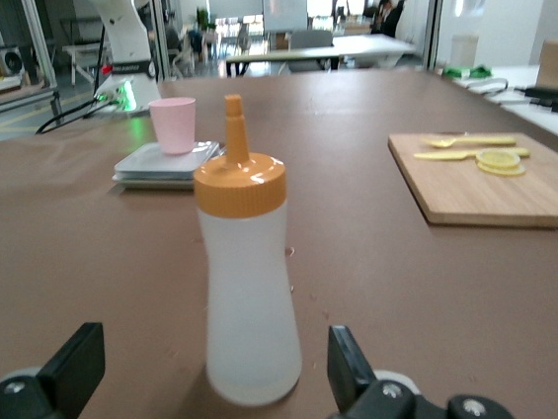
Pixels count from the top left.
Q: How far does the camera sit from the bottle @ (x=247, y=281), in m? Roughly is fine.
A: Roughly 0.21 m.
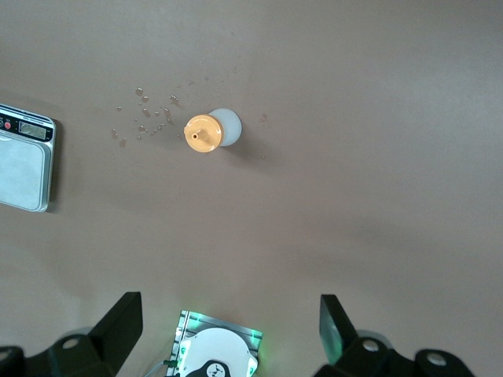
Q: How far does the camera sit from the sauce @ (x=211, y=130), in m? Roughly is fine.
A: Roughly 0.43 m.
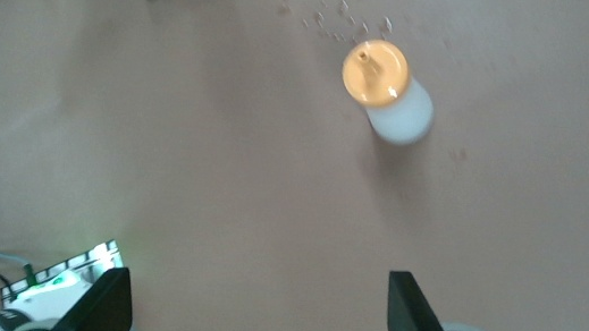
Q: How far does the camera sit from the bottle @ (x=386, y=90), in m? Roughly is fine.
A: Roughly 0.35 m.
